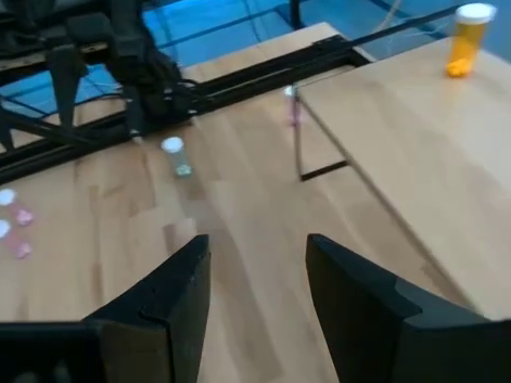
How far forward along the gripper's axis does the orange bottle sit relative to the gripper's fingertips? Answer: 244 mm
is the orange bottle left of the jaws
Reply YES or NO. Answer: NO
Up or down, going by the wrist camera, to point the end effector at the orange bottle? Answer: Up
